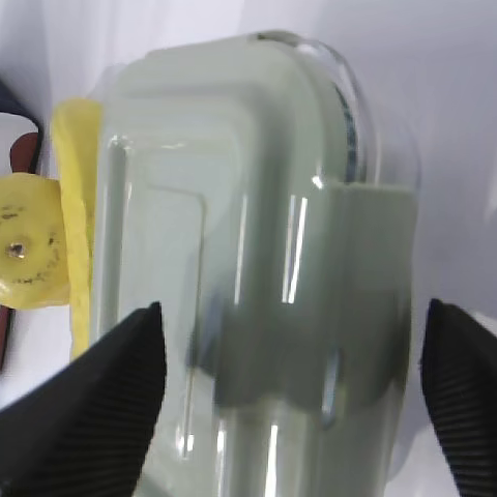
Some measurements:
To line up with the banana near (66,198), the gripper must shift left.
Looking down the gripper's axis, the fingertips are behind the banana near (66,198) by 11.9 cm.
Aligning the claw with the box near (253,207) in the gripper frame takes 0.7 cm to the left and 3.6 cm up.
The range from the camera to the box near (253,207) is 9.8 cm.
